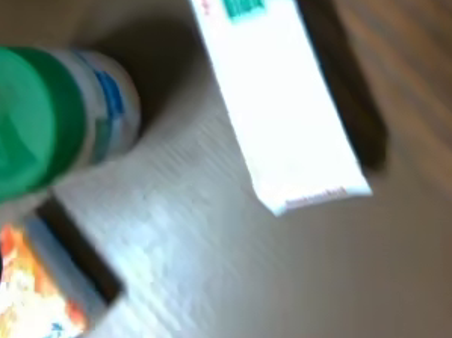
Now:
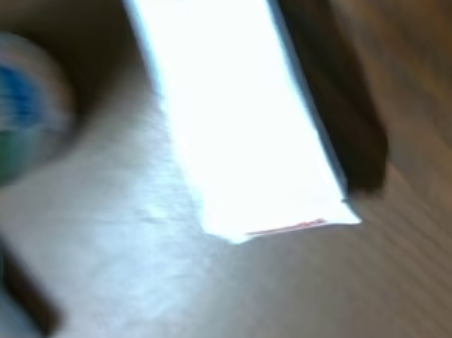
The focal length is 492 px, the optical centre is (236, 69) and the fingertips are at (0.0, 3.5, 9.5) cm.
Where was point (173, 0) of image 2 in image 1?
[231, 26]
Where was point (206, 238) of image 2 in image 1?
[248, 212]
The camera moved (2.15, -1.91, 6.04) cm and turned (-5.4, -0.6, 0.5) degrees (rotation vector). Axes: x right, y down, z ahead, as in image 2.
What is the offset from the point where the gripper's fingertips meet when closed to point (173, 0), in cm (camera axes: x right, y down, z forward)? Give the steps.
In image 1: (231, 26)
Lens distortion: small
With the camera's turn undone = (231, 26) rotated by (5.4, 0.6, -0.5) degrees = (236, -21)
Parallax in x = 236 - 173 = 63 px
Pixels from centre = 236 - 236 = 0 px
Depth = (focal length · move right - pixels from centre · move ahead) / parallax = (492 · 2.15 - 0 · 6.04) / 63 = (1057.8 - 0) / 63 = 1057.8 / 63 = 16.8 cm
Right of the camera = (x - centre x) · depth / focal length = (173 - 236) · 16.8 / 492 = -2.2 cm
Down from the camera = (y - centre y) · depth / focal length = (0 - 69) · 16.8 / 492 = -2.4 cm
From the fingertips = (right, down, depth) - fingertips = (-2.2, -2.4, 16.8) - (0.0, 3.5, 9.5) = (-2.2, -5.9, 7.3) cm
Is that point where the fingertips would close? no
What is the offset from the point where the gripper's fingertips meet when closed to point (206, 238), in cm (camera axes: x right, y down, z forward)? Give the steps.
In image 1: (248, 212)
Lens distortion: small
With the camera's turn undone = (248, 212) rotated by (5.4, 0.6, -0.5) degrees = (254, 163)
Parallax in y = 163 - 238 = -75 px
Pixels from centre = 163 - 69 = 94 px
Depth = (focal length · move down - pixels from centre · move ahead) / parallax = (492 · (-1.91) - 94 · 6.04) / (-75) = (-939.72 - 567.76) / (-75) = -1507.48 / (-75) = 20.1 cm
Right of the camera = (x - centre x) · depth / focal length = (206 - 236) · 20.1 / 492 = -1.2 cm
Down from the camera = (y - centre y) · depth / focal length = (238 - 69) · 20.1 / 492 = 6.9 cm
From the fingertips = (right, down, depth) - fingertips = (-1.2, 6.9, 20.1) - (0.0, 3.5, 9.5) = (-1.2, 3.4, 10.6) cm
Is that point where the fingertips would close? no
